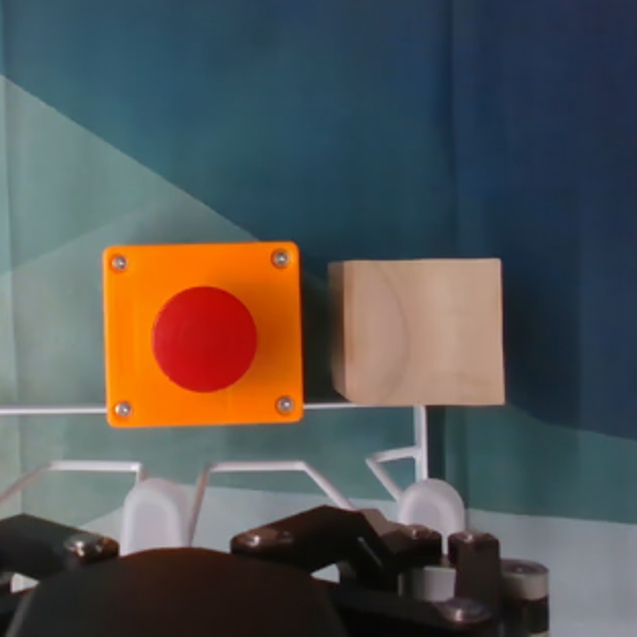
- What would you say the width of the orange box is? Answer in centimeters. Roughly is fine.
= 8
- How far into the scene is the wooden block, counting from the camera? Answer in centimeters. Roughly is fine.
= 37
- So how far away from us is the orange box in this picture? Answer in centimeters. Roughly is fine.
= 34
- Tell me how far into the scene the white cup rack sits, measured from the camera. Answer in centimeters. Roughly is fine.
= 42
